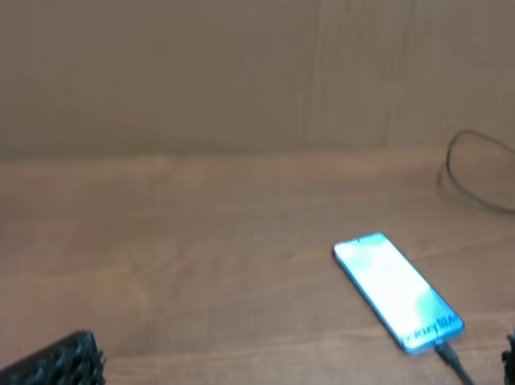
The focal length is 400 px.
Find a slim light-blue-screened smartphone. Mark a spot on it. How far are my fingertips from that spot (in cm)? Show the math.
Where the fingertips would meet: at (289, 355), depth ≈ 9.5 cm
Slim light-blue-screened smartphone: at (420, 319), depth ≈ 40.6 cm
Ahead = object depth - fingertip depth = 40.6 - 9.5 = 31.1 cm
Right of the fingertips ≈ 13.0 cm
Down from the fingertips ≈ 7.4 cm
Distance = sqrt(ahead^2 + right^2 + down^2) = sqrt(31.1^2 + 13.0^2 + 7.4^2) = 34.5 cm
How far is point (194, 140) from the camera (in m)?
0.666
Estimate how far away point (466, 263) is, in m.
0.488
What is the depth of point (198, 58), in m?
0.586
